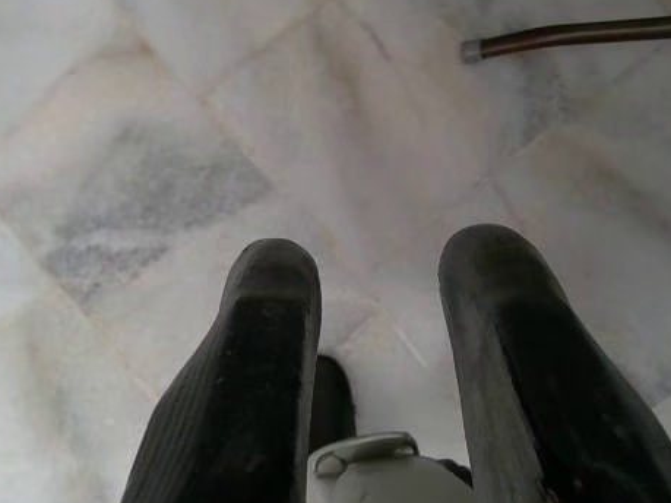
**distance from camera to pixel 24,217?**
Approximately 656 millimetres.

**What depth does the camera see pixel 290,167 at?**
Close to 671 millimetres.

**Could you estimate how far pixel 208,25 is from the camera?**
I'd say 679 millimetres.

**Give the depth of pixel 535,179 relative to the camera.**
I'd estimate 684 millimetres.

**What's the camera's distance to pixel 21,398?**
Close to 644 millimetres.

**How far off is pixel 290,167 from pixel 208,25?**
That's roughly 192 millimetres.

